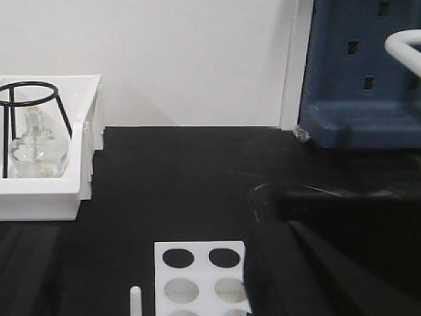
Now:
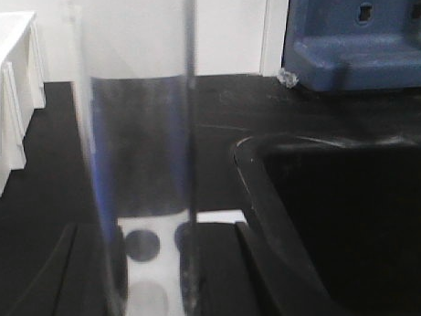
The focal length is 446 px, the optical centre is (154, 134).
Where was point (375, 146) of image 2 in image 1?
[367, 197]
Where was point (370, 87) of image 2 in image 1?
[368, 146]
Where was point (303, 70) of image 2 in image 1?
[313, 129]
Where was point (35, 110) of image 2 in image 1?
[96, 151]
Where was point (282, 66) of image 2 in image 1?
[298, 123]
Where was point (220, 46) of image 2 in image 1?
[247, 103]
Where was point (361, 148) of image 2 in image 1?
[355, 198]
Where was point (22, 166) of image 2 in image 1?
[89, 197]
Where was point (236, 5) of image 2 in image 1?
[261, 71]
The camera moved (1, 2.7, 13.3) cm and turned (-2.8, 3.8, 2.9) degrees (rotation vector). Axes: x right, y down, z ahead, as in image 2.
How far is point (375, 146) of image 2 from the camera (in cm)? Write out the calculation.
Same point in image 1: (367, 197)
Lens distortion: small
With the camera's turn undone = (367, 197) rotated by (2.8, -3.8, -2.9) degrees = (333, 164)
Parallax in x = 333 - 375 = -42 px
Pixels from centre = 333 - 154 = 179 px
Depth = (focal length * move right - pixels from centre * move ahead) / parallax = (446 * 1 - 179 * 13.3) / (-42) = (446 - 2380.7) / (-42) = -1934.7 / (-42) = 46.1 cm
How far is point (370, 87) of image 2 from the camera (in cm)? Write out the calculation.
Same point in image 1: (368, 146)
Lens distortion: small
With the camera's turn undone = (368, 146) rotated by (2.8, -3.8, -2.9) degrees = (333, 114)
Parallax in x = 333 - 370 = -37 px
Pixels from centre = 333 - 154 = 179 px
Depth = (focal length * move right - pixels from centre * move ahead) / parallax = (446 * 1 - 179 * 13.3) / (-37) = (446 - 2380.7) / (-37) = -1934.7 / (-37) = 52.3 cm
